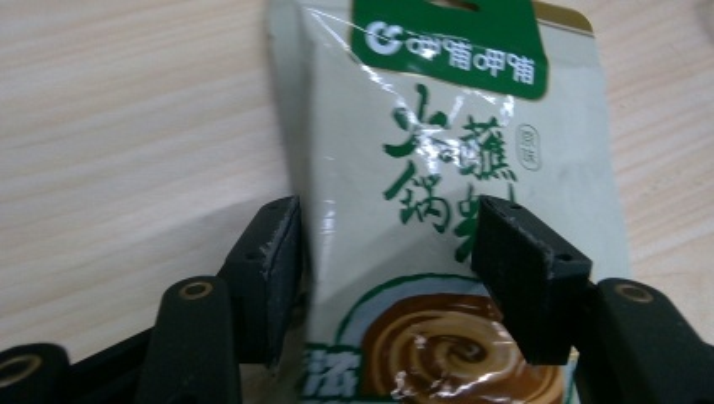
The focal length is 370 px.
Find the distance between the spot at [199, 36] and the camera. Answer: The camera is 5.1 inches from the spot at [199, 36].
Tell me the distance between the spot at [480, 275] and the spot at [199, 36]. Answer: Close to 4.8 inches.
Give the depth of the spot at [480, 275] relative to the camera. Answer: It's roughly 3.5 inches from the lens.
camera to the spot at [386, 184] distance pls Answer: I'd say 3.6 inches.
